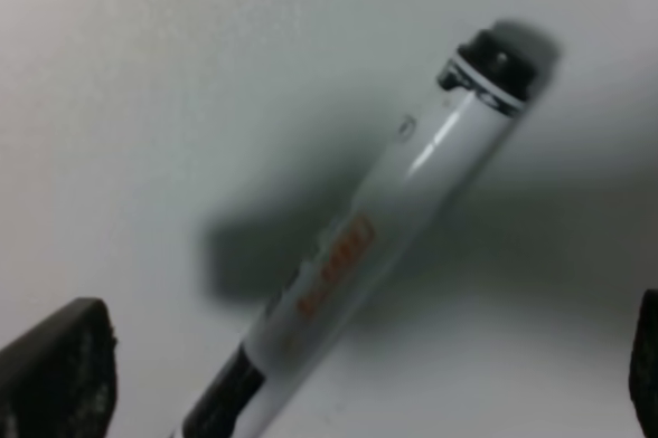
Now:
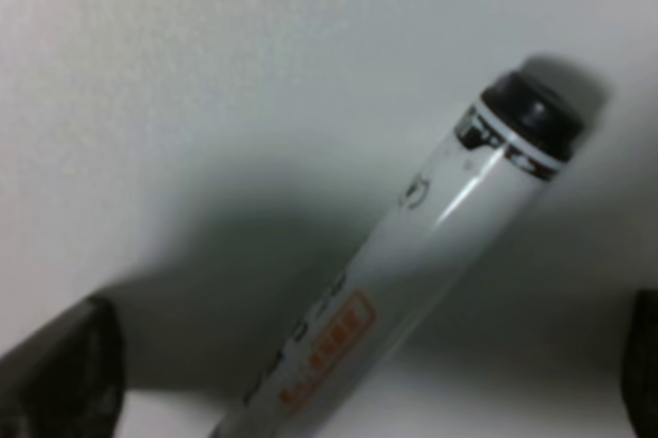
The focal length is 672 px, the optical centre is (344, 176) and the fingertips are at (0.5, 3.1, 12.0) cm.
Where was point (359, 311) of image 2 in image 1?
[361, 229]
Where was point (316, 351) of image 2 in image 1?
[326, 265]
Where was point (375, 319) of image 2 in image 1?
[374, 236]
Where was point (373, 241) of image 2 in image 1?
[373, 173]
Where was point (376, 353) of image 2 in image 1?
[375, 267]
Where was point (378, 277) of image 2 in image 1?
[377, 199]
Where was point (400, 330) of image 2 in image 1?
[394, 247]
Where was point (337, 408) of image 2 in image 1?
[343, 315]
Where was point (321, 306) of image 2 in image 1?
[330, 229]
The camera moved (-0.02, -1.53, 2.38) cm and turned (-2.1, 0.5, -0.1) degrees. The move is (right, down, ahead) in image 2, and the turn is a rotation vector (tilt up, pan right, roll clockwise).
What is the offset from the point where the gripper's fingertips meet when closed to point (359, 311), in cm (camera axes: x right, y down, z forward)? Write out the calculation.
Match in image 1: (361, 229)
Lens distortion: small
With the camera's turn undone = (361, 229) rotated by (2.1, -0.5, 0.1) degrees = (355, 204)
Parallax in y = 204 - 311 = -107 px
Pixels from centre = 204 - 176 = 28 px
Depth = (focal length × move down - pixels from centre × move ahead) / parallax = (672 × (-1.53) - 28 × 2.38) / (-107) = (-1028.16 - 66.64) / (-107) = -1094.8 / (-107) = 10.2 cm
Right of the camera = (x - centre x) × depth / focal length = (359 - 344) × 10.2 / 672 = 0.2 cm
Down from the camera = (y - centre y) × depth / focal length = (311 - 176) × 10.2 / 672 = 2.0 cm
Offset = (right, down, depth) - fingertips = (0.2, 2.0, 10.2) - (0.5, 3.1, 12.0) = (-0.3, -1.1, -1.8) cm
Is that point where the fingertips would close? maybe
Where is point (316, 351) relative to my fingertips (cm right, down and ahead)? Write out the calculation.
Match in image 1: (326, 265)
Lens distortion: small
With the camera's turn undone = (326, 265) rotated by (2.1, -0.5, 0.1) degrees = (320, 240)
Parallax in y = 240 - 351 = -111 px
Pixels from centre = 240 - 176 = 64 px
Depth = (focal length × move down - pixels from centre × move ahead) / parallax = (672 × (-1.53) - 64 × 2.38) / (-111) = (-1028.16 - 152.32) / (-111) = -1180.48 / (-111) = 10.6 cm
Right of the camera = (x - centre x) × depth / focal length = (316 - 344) × 10.6 / 672 = -0.4 cm
Down from the camera = (y - centre y) × depth / focal length = (351 - 176) × 10.6 / 672 = 2.8 cm
Offset = (right, down, depth) - fingertips = (-0.4, 2.8, 10.6) - (0.5, 3.1, 12.0) = (-0.9, -0.3, -1.4) cm
Is that point where the fingertips would close? yes
